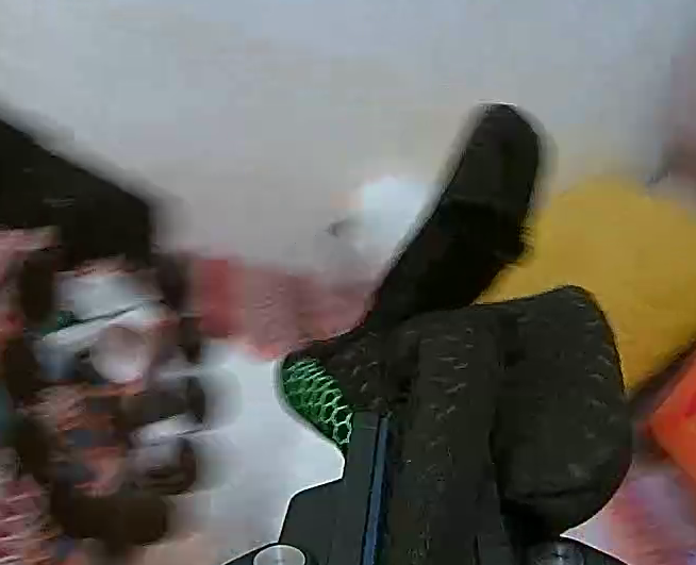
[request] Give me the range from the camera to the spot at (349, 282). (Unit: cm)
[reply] Roughly 103.4 cm from the viewpoint.
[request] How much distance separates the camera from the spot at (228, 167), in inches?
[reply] Its depth is about 38.7 in.
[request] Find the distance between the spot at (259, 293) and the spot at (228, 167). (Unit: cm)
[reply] Estimated: 21.5 cm.
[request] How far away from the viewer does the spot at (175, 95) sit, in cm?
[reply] Its depth is about 92.6 cm.
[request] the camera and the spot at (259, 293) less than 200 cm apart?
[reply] Yes
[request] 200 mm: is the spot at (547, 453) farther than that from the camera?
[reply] No
